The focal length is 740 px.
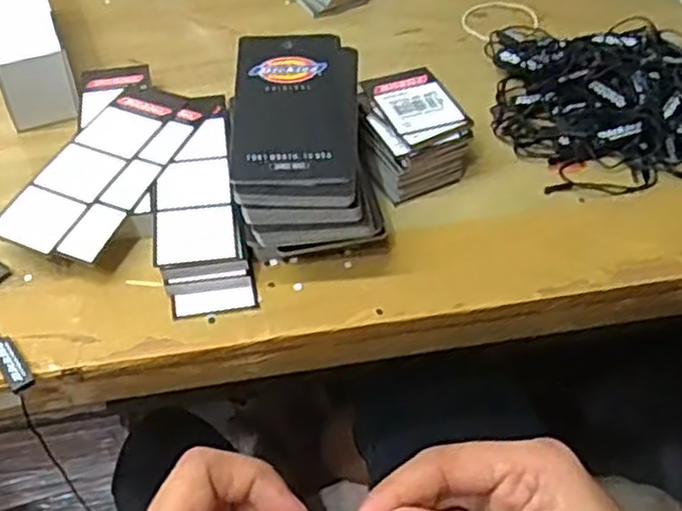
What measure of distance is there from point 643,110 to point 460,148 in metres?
0.096

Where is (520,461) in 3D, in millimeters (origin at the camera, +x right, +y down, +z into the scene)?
(57, 67, 248)

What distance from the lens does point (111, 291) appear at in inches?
12.70

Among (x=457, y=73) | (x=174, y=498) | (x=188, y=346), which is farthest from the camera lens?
(x=457, y=73)

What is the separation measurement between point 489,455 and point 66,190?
0.728ft

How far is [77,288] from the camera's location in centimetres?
32.4

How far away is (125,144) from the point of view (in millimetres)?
361

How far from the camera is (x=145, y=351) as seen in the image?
11.98 inches

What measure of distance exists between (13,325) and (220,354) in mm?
91

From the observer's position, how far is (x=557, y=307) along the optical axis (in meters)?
0.332

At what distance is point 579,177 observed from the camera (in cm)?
37.8

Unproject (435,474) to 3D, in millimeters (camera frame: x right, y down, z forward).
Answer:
(30, 72, 246)

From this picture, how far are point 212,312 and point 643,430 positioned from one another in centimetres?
91.3

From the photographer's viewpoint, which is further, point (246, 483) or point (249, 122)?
point (249, 122)

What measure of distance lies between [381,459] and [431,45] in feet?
1.129

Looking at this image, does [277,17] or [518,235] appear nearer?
[518,235]

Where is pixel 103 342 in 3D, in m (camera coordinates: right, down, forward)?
(-0.101, 0.037, 0.304)

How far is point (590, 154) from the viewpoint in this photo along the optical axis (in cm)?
38.4

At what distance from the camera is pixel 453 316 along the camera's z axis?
0.323 metres

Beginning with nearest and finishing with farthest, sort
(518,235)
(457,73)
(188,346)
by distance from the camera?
1. (188,346)
2. (518,235)
3. (457,73)

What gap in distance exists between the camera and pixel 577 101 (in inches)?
15.80

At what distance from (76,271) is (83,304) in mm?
20
